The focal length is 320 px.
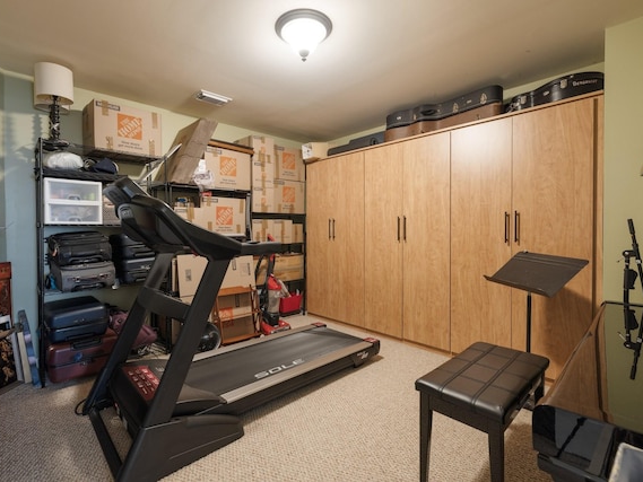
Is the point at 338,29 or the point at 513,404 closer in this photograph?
the point at 513,404

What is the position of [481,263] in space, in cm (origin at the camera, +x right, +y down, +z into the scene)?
(139, 20, 283)

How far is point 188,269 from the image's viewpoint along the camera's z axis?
10.2 ft

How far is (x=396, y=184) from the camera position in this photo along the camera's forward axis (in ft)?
11.1

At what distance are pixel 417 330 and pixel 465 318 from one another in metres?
0.49

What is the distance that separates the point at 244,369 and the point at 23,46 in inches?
108

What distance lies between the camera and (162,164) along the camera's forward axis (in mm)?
3218

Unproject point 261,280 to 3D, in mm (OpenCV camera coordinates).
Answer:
(-738, 483, 3863)

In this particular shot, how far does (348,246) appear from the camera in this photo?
3.85m

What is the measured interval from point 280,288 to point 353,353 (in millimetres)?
1427

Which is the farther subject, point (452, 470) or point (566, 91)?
point (566, 91)

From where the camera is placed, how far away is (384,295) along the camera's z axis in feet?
11.5

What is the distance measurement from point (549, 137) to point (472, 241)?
0.95 meters

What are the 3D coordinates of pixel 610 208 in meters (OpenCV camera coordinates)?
(1.89, -0.21, 2.17)

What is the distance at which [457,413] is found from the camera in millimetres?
1354

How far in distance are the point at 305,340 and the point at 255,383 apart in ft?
3.00

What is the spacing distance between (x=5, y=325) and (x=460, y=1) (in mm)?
3750

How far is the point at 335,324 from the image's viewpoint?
399 centimetres

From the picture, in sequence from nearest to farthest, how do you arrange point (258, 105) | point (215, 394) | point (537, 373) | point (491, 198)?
1. point (537, 373)
2. point (215, 394)
3. point (491, 198)
4. point (258, 105)

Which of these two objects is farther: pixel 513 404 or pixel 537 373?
pixel 537 373

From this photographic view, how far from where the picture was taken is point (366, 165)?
3.62m

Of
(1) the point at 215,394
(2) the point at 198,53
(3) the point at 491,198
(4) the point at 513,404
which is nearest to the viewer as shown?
(4) the point at 513,404

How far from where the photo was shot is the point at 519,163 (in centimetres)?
260
